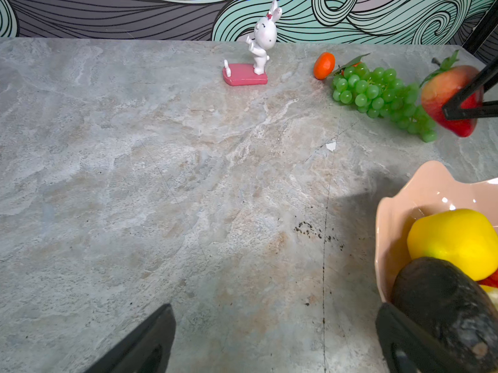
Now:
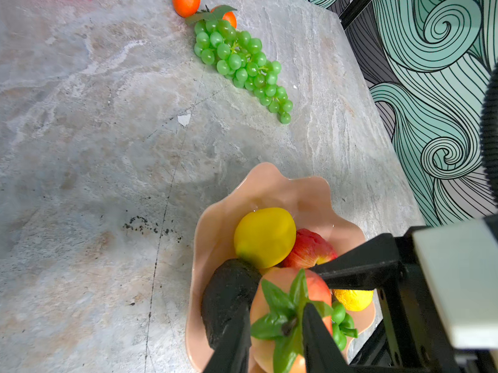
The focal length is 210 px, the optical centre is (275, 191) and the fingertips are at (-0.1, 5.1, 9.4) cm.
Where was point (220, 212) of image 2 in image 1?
[389, 214]
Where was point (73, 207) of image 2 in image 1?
[260, 210]
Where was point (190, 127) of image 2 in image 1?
[337, 151]
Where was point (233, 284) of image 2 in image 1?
[443, 274]
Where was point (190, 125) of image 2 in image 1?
[337, 150]
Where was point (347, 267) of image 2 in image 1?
out of view
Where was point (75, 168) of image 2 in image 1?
[260, 183]
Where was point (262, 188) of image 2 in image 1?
[430, 191]
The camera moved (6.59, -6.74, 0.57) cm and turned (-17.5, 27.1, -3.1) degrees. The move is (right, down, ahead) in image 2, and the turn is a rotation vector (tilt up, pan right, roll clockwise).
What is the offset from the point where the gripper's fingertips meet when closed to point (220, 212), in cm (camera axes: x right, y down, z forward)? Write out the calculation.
In image 1: (389, 214)
Lens distortion: small
Without the rotation = (389, 214) rotated by (17.5, -27.1, 3.1) degrees = (281, 152)
Shift in x = 281 - 220 = 61 px
Pixels from centre = 281 - 275 = 6 px
Depth = (focal length * move right - pixels from centre * move ahead) / shift = (210 * 6.59 - 6 * 0.57) / 61 = (1383.9 - 3.42) / 61 = 1380.48 / 61 = 22.6 cm
Right of the camera: about -5.9 cm
Down from the camera: about 2.1 cm
Offset = (right, down, depth) - fingertips = (-5.9, 2.1, 22.6) - (-0.1, 5.1, 9.4) = (-5.8, -3.0, 13.2) cm
If I closed now, would that point be between the fingertips? no
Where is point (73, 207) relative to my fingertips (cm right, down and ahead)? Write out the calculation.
In image 1: (260, 210)
Lens distortion: small
Without the rotation = (260, 210) rotated by (17.5, -27.1, 3.1) degrees = (146, 137)
Shift in x = 146 - 73 = 73 px
Pixels from centre = 146 - 275 = -129 px
Depth = (focal length * move right - pixels from centre * move ahead) / shift = (210 * 6.59 - (-129) * 0.57) / 73 = (1383.9 - (-73.53)) / 73 = 1457.43 / 73 = 20.0 cm
Right of the camera = (x - centre x) * depth / focal length = (73 - 275) * 20.0 / 210 = -19.2 cm
Down from the camera = (y - centre y) * depth / focal length = (207 - 191) * 20.0 / 210 = 1.5 cm
Offset = (right, down, depth) - fingertips = (-19.2, 1.5, 20.0) - (-0.1, 5.1, 9.4) = (-19.1, -3.6, 10.6) cm
If I closed now, would that point be between the fingertips? no
